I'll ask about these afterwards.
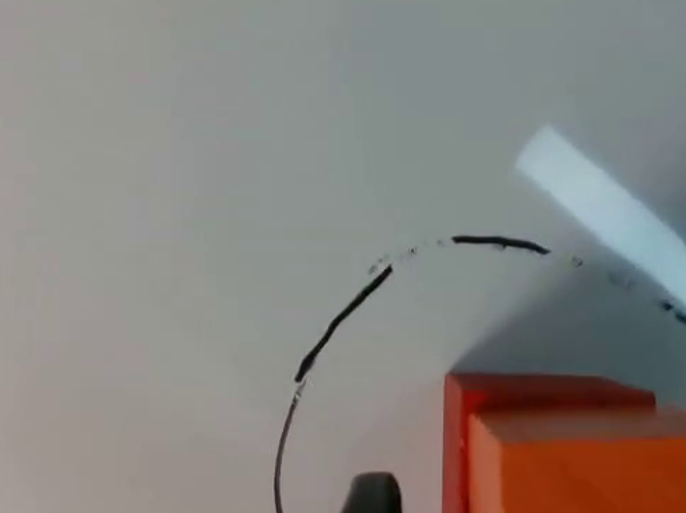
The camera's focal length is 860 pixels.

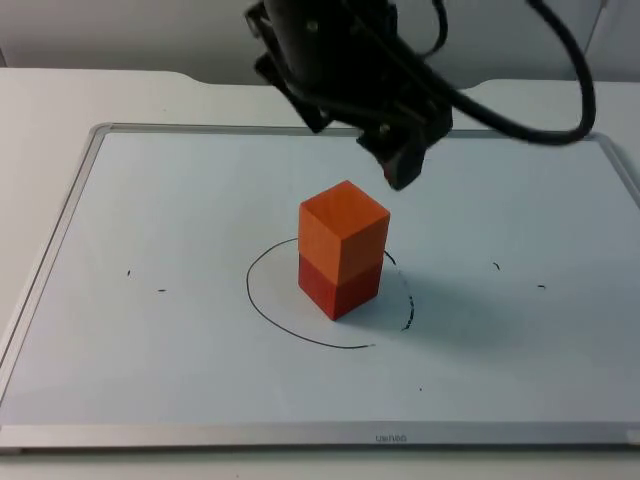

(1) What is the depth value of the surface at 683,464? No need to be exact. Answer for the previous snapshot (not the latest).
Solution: approx. 16 cm
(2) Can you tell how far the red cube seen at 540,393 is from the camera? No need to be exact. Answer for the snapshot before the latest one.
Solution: approx. 22 cm
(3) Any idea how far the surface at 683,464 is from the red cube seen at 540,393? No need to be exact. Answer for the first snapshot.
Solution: approx. 5 cm
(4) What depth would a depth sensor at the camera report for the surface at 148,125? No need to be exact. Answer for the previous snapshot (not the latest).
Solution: approx. 27 cm
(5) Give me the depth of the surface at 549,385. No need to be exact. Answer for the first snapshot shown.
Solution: approx. 24 cm
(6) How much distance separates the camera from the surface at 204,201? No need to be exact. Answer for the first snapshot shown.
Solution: approx. 27 cm
